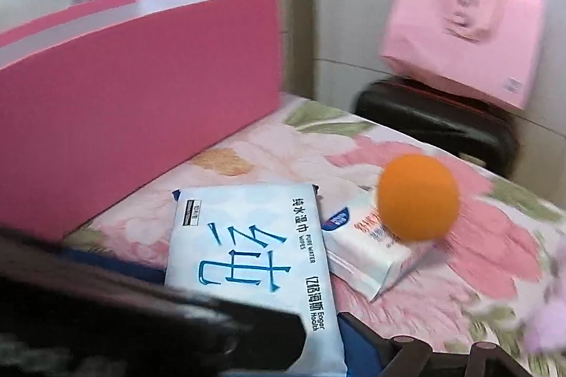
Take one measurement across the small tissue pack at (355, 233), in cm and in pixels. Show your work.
Physical size ~ 4.8 cm
Edges: (330, 210), (402, 276)
Size in the image = sqrt((402 - 330)**2 + (276 - 210)**2) = 98 px
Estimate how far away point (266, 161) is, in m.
0.260
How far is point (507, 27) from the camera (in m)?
0.491
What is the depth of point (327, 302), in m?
0.138
